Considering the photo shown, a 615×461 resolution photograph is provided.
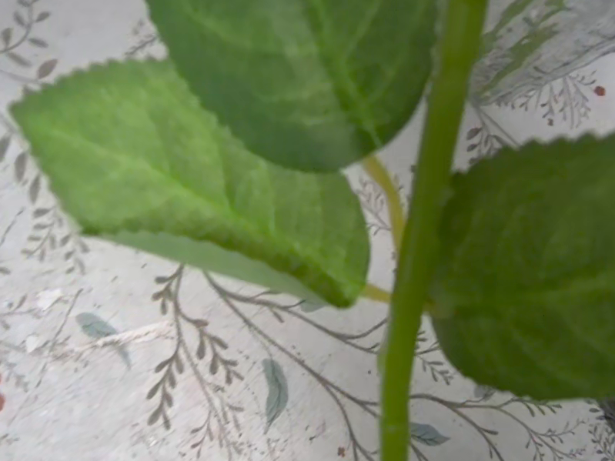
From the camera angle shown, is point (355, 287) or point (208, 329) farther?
point (208, 329)

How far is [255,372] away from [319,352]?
0.028m

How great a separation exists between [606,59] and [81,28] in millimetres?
272

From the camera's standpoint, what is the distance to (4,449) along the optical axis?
188 millimetres

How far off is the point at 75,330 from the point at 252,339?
0.202ft

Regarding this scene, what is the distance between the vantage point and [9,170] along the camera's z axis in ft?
0.660

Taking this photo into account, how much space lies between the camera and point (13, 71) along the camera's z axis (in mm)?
206

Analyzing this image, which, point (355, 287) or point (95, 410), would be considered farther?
point (95, 410)

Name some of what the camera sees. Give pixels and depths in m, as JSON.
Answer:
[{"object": "stem", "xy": [407, 349], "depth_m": 0.073}]

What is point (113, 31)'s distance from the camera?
21.7cm

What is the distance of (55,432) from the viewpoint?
19.3cm

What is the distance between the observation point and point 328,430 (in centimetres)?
21.9

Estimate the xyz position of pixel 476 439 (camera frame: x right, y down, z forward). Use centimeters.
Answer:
(8.4, 9.7, 23.9)

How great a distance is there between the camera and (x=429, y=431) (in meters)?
0.232

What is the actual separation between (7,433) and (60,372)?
2.3cm

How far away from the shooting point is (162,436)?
0.202m

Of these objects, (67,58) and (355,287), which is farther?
(67,58)

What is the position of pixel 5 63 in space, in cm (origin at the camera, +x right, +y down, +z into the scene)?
(-10.0, -5.1, 20.6)
